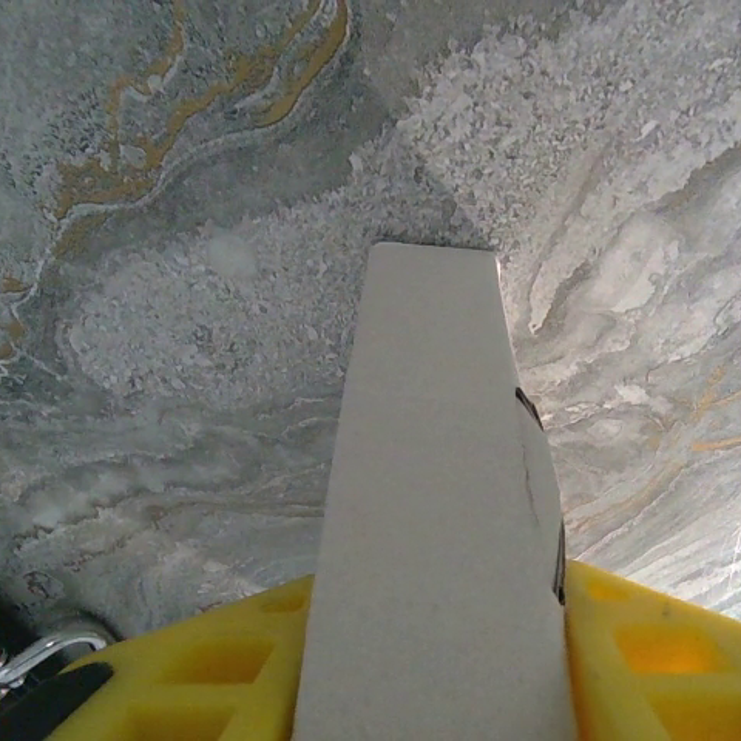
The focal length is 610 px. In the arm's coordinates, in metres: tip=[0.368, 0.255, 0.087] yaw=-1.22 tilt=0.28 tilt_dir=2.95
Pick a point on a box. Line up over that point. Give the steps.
Box: at (431, 431)
Spot straight below the gripper: (480, 330)
Offset right in the picture ≈ -0.003 m
Offset up in the picture ≈ 0.023 m (as if seen from straight overhead; perspective puts the point's pixel below the landing spot)
Picture right, in the arm's axes = (cos(yaw), sin(yaw)) = (cos(-1.22), sin(-1.22)) = (0.344, -0.939)
Picture up, in the arm's axes = (-sin(yaw), cos(yaw)) = (0.939, 0.344)
Move = offset right · picture right + offset up · picture up = -0.003 · (0.344, -0.939) + 0.023 · (0.939, 0.344) = (0.021, 0.011) m
New position = tip + move = (0.368, 0.255) + (0.021, 0.011) = (0.389, 0.266) m
Length of the move = √(0.021² + 0.011²) = 0.024 m
Lined up before moving (within 0.02 m)? 0.024 ≥ 0.02, so no
